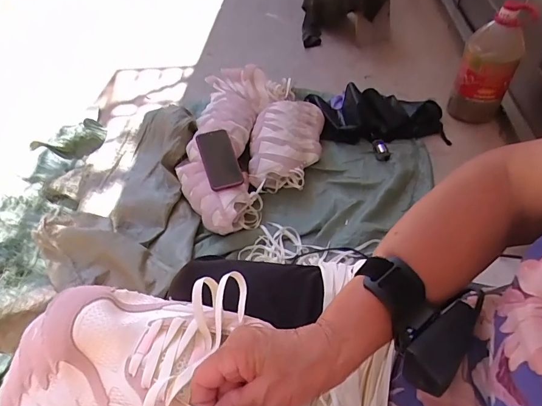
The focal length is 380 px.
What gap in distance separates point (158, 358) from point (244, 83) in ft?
3.375

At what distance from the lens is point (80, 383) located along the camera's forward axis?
31.2 cm

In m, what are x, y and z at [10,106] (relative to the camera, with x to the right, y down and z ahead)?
(-1.030, -0.385, 1.519)

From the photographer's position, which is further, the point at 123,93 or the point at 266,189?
the point at 123,93

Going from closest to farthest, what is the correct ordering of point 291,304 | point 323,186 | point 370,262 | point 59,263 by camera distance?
point 370,262 < point 291,304 < point 59,263 < point 323,186

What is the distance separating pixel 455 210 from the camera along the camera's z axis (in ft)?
0.973

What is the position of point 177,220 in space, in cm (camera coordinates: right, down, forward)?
(-24.0, 4.4, 98.4)

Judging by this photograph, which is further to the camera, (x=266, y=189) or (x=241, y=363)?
(x=266, y=189)

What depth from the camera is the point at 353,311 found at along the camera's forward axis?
0.278m

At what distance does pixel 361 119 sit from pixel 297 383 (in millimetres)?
1097

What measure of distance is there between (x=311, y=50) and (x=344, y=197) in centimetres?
102.9

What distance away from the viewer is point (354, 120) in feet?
4.086

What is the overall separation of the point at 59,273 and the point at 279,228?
49.6 centimetres

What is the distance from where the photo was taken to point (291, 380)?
0.257 metres

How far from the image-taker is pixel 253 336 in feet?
0.890

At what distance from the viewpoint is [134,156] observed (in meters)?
1.071

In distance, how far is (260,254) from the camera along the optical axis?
903mm

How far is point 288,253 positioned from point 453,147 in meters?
0.672

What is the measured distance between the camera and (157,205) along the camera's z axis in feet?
3.189

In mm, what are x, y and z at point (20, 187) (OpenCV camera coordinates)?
(-725, -45, 1116)

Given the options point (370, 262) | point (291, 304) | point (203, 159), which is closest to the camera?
point (370, 262)

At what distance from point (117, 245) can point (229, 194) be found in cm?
27.1

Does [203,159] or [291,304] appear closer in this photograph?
[291,304]
